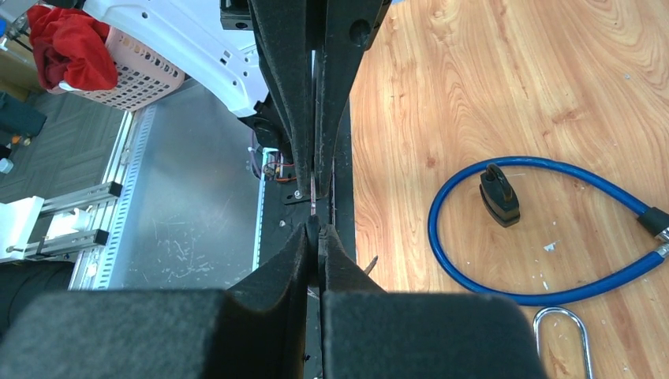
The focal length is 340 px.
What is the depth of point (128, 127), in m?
0.84
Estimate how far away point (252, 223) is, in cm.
55.3
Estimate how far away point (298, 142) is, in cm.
14.7
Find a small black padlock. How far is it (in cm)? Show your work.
Pixel: (498, 193)
Edge pixels: (486, 171), (512, 224)
Size in pixels = √((512 − 486)² + (224 − 171)²) = 59 px
True size ≈ 6.8 cm
Depth = focal length × true size ÷ size in pixels = 340 × 6.8 ÷ 59 = 39.2 cm
